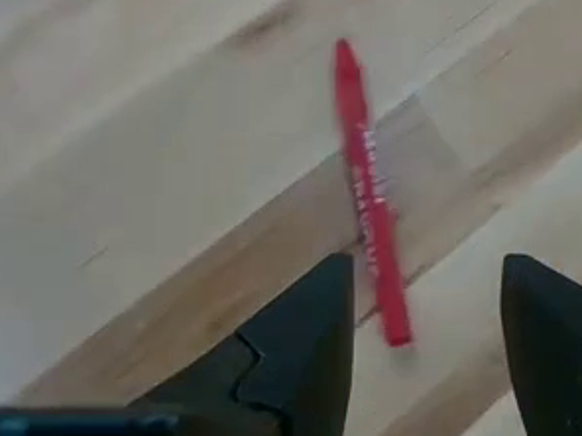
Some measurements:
**Question:** what depth is pixel <144, 372> at
No need to be exact. Answer in a sentence.
**Answer:** I'd say 18 centimetres.

**Question:** What is the true 3D distance from pixel <144, 372> to pixel <451, 315>? No need to be exact. Tell me briefly.
**Answer:** Estimated: 9 centimetres.

**Question:** What depth would a depth sensor at the camera report for pixel <75, 163>? No need to be exact. Tell me briefly.
**Answer:** Looks like 17 centimetres.

